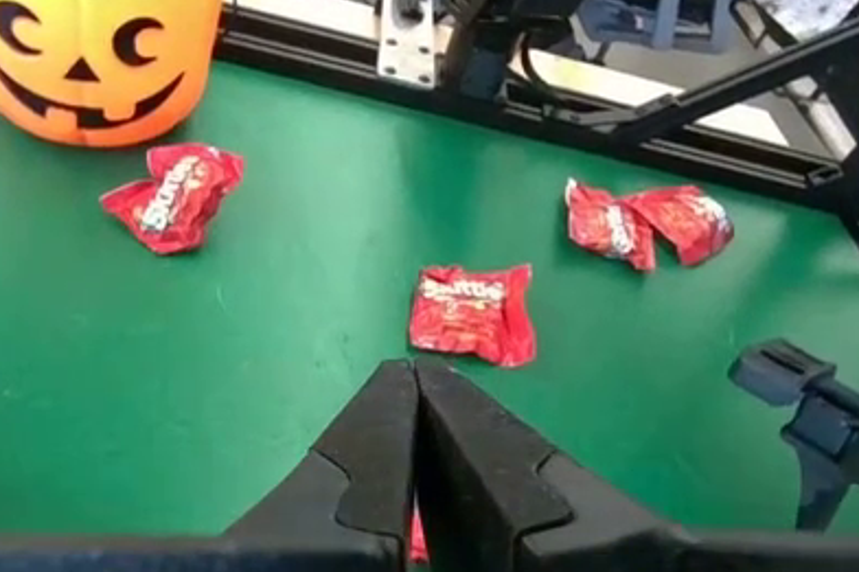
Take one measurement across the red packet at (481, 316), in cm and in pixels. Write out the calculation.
Actual size: about 7.2 cm
Edge pixels: (410, 316), (527, 316)
Size in the image = 527 - 410 = 117 px
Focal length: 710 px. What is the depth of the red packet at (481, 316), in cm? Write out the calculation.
Depth = focal length * actual size / size in the image = 710 * 7.2 / 117 = 43.7 cm
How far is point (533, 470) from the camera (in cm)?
6.9
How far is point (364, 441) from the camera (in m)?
0.076
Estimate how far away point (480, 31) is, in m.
0.568
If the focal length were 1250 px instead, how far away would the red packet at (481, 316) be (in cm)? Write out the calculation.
Depth = focal length * actual size / size in the image = 1250 * 7.2 / 117 = 76.9 cm
